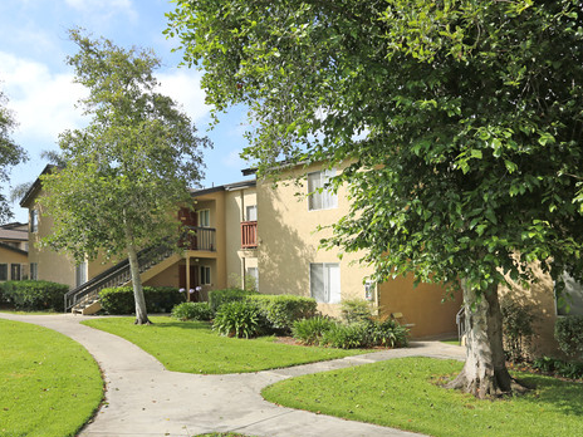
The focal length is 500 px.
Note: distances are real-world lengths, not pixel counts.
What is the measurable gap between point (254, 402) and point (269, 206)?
11.8m

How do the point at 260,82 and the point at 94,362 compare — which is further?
the point at 94,362

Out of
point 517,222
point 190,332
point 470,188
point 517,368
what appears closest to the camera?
point 517,222

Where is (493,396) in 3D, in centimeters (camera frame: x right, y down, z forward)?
(326, 287, 796)

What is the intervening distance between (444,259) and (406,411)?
237 cm

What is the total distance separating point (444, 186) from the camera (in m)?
7.21

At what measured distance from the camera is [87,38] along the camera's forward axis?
86.3 ft

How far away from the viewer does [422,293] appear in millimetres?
15355

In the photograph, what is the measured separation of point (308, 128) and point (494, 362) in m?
5.01

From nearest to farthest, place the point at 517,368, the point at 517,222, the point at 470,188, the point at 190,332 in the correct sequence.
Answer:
the point at 517,222
the point at 470,188
the point at 517,368
the point at 190,332

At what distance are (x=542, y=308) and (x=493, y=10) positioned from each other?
23.8 ft

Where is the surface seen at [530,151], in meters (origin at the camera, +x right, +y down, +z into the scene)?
(2.80, -0.78, 5.70)

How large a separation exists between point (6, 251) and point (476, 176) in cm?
3843

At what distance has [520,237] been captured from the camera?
237 inches

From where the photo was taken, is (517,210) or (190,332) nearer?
(517,210)

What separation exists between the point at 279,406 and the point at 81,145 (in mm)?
14156

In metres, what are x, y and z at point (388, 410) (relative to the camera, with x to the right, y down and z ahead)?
(1.43, 2.81, 7.30)

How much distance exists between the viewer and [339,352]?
40.5 ft

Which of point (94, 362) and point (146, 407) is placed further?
point (94, 362)

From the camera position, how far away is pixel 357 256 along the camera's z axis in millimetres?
15445

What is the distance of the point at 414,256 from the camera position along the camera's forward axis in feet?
23.1

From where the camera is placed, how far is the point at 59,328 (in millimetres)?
17193

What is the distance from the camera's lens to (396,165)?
23.2 ft
